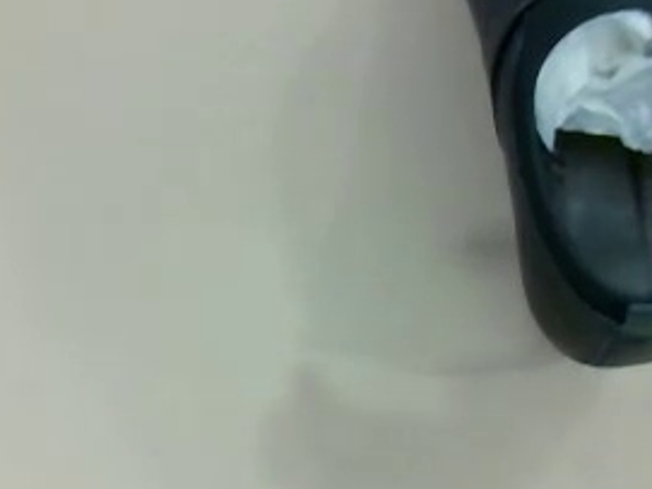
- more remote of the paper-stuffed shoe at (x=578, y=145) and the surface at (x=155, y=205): the surface at (x=155, y=205)
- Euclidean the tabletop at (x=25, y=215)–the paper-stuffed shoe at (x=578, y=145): 9.4 in
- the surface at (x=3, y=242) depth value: 14.9 in
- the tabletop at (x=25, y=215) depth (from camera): 14.9 in
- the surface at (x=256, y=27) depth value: 14.8 in
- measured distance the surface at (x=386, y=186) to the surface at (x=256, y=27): 3.6 in
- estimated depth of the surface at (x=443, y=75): 14.5 in
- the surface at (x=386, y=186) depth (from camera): 14.5 in
